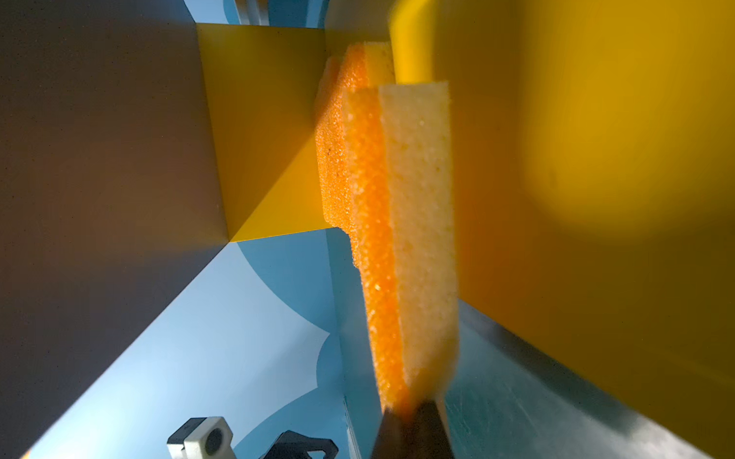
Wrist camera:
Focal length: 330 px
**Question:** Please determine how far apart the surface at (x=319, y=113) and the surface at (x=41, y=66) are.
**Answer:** roughly 0.210 metres

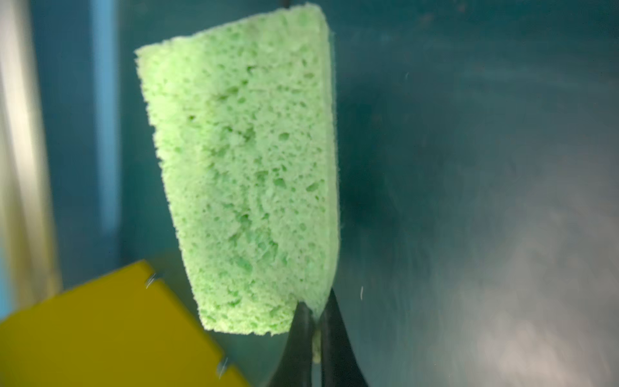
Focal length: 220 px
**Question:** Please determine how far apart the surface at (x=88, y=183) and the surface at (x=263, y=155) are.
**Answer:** roughly 0.316 metres

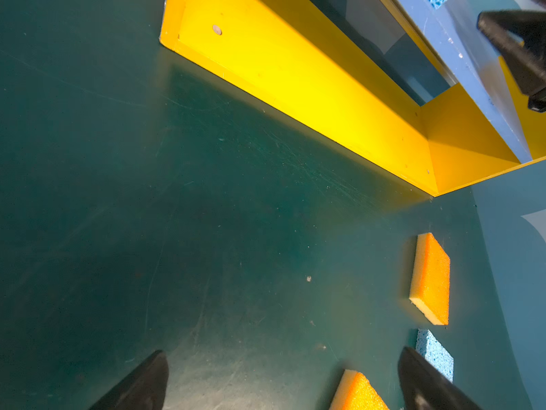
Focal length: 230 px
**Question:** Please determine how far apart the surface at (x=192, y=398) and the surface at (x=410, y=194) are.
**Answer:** roughly 0.409 metres

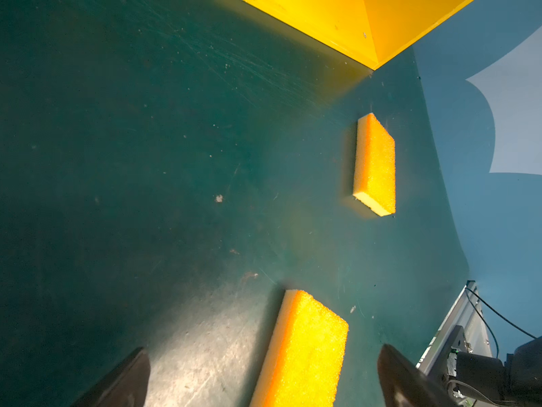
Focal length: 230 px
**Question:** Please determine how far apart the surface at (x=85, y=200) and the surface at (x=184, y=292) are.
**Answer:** roughly 0.073 metres

